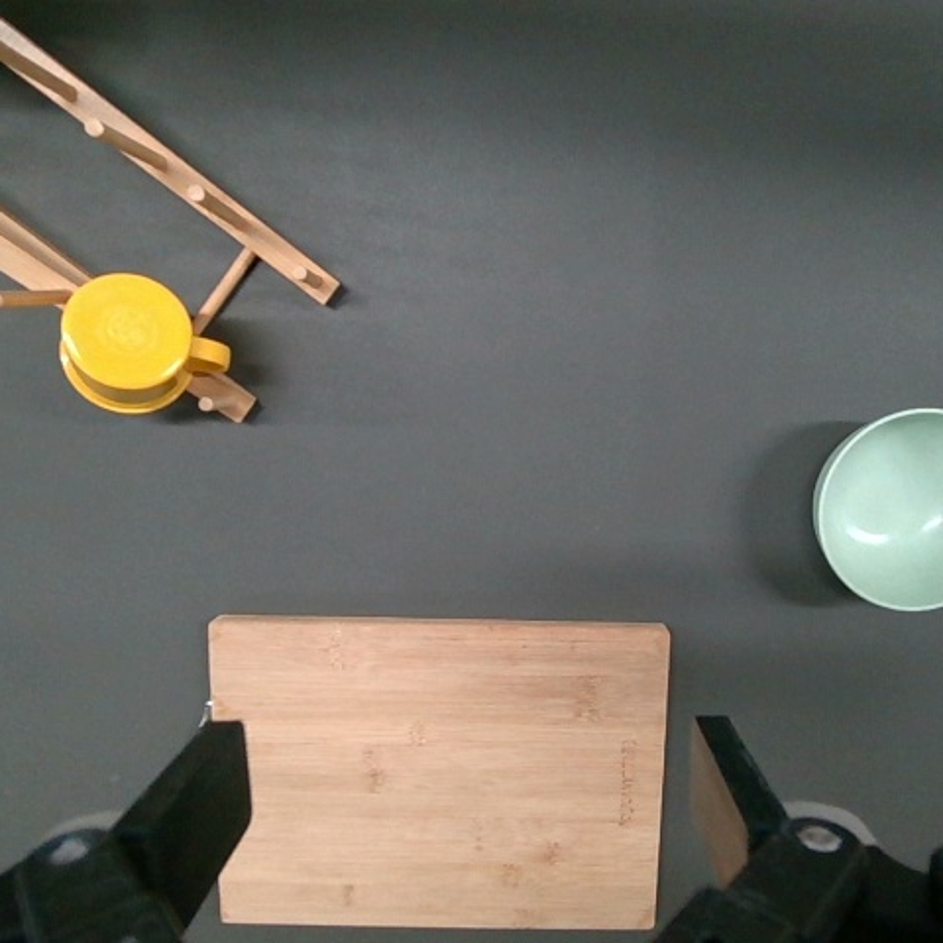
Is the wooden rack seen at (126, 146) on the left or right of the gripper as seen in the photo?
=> Left for the wooden rack seen at (126, 146).
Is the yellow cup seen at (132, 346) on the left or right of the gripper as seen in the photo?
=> Left for the yellow cup seen at (132, 346).
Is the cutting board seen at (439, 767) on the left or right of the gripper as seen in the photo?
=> Left for the cutting board seen at (439, 767).
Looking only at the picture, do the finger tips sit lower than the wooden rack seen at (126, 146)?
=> Yes.
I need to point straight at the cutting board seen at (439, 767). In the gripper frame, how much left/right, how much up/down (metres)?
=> The gripper should go 0.051 metres left and 0.183 metres down.
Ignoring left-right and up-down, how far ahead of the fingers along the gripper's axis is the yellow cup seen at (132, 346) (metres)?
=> 0.274 metres forward.
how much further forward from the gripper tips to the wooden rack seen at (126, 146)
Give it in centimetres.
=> 28.0 centimetres along the approach axis.
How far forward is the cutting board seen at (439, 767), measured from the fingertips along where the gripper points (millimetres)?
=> Roughly 380 millimetres ahead of the tips.
